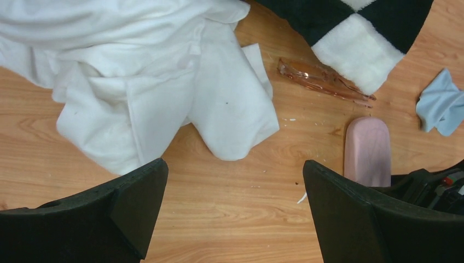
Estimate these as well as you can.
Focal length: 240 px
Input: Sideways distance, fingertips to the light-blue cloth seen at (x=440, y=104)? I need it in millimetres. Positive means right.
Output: 338
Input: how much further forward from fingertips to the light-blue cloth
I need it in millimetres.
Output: 212
